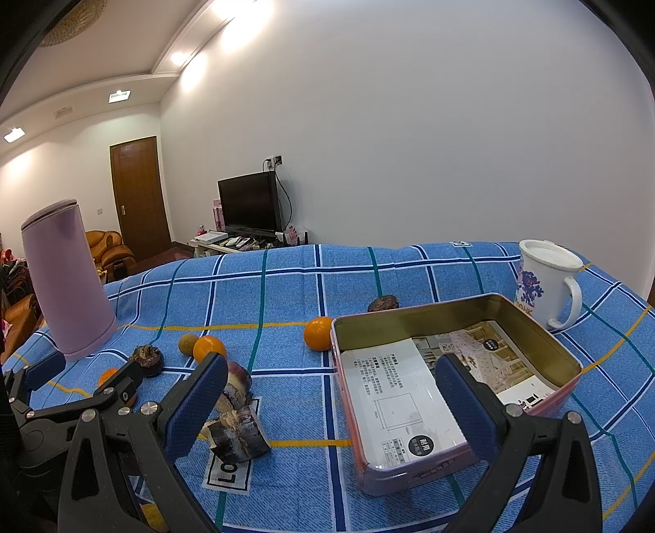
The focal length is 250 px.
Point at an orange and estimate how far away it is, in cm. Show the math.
Position in the image: (317, 330)
Opposite edges: (316, 350), (318, 317)
Apparent size = sqrt((318 - 316)**2 + (350 - 317)**2) = 33 px
Physical size ~ 3.6 cm
Depth = focal length * physical size / apparent size = 250 * 3.6 / 33 = 27.3 cm
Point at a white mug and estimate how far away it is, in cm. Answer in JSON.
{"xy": [535, 287], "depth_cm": 23.3}
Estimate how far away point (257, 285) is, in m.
0.339
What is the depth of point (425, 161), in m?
1.092
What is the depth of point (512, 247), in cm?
36.0
